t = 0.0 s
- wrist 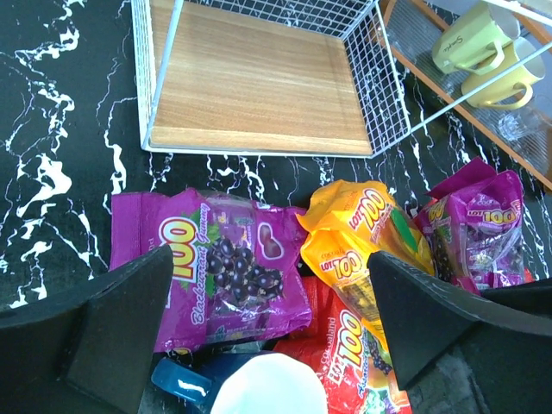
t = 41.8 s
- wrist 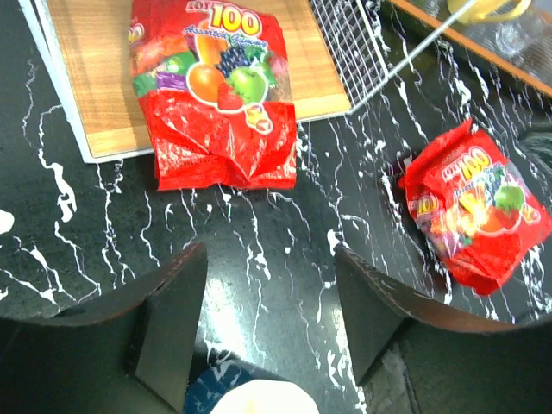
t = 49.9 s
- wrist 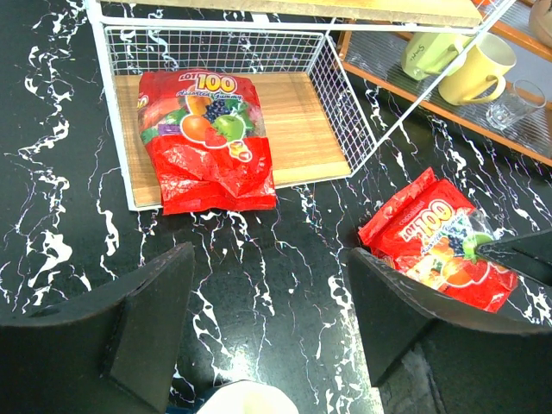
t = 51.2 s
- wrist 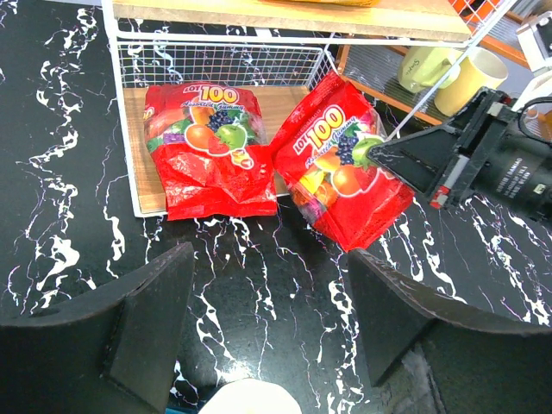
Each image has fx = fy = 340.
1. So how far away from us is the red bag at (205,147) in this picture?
38.0 centimeters
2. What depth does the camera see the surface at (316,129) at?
37.5 centimeters
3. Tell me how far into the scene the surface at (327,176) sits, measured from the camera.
36.9 centimeters
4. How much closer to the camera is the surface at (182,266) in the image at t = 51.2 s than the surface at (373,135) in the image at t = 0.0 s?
34.8 centimeters
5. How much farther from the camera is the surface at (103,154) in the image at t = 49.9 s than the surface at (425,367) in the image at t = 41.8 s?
33.3 centimeters
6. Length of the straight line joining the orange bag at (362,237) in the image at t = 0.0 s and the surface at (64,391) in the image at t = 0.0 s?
27.5 centimeters
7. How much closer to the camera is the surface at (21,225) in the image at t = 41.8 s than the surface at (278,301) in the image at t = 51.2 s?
12.5 centimeters
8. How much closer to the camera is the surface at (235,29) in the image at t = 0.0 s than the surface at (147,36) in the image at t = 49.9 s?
7.9 centimeters
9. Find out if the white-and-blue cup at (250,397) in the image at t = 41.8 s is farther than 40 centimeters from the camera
no
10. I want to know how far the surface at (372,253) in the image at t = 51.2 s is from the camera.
46.3 centimeters
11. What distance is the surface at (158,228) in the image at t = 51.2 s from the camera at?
39.4 centimeters
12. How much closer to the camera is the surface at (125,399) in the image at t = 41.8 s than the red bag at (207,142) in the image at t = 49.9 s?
29.7 centimeters
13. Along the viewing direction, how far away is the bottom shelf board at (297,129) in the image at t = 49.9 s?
48.6 centimeters
